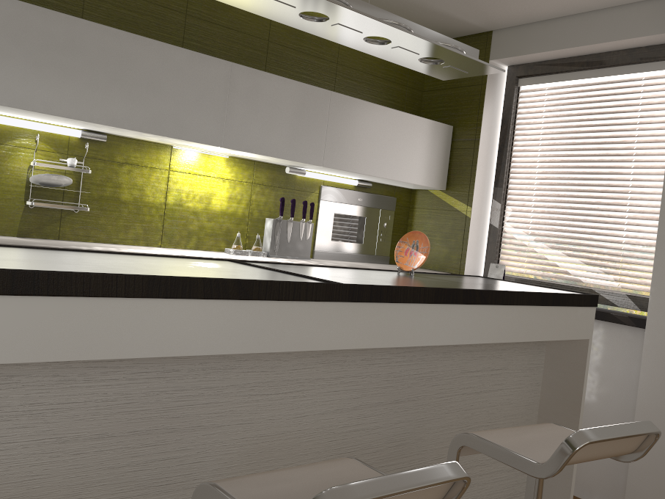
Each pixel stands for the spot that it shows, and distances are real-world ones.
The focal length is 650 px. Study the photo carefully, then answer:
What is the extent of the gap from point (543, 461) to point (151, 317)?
1.08 metres

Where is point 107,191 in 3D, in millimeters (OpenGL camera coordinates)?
(-1126, 292, -3270)

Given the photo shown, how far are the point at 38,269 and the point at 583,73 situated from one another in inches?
133

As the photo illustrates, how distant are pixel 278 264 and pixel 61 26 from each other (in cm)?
139

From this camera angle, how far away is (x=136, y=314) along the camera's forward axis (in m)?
1.52

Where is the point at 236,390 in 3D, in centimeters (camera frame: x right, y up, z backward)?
(-29, -42, -195)

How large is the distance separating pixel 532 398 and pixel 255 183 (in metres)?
1.93

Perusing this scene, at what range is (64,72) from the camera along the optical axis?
2770 mm

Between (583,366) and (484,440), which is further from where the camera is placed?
(583,366)

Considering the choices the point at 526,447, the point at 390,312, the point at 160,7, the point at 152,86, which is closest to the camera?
the point at 526,447

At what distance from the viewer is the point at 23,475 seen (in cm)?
160

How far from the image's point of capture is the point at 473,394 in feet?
8.79

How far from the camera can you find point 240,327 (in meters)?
1.70

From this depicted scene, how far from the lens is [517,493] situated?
9.68ft

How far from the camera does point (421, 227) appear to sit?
452 centimetres

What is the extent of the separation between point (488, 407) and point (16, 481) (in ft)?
6.05

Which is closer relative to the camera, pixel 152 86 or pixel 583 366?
pixel 583 366

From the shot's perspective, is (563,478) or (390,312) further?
(563,478)

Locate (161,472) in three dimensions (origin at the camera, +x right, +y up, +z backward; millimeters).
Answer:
(-476, -622, -1828)

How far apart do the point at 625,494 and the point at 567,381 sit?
899mm

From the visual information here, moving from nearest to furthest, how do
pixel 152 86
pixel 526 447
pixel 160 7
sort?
pixel 526 447, pixel 152 86, pixel 160 7

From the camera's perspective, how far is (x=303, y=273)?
220 cm

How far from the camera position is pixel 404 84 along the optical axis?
4.47 meters
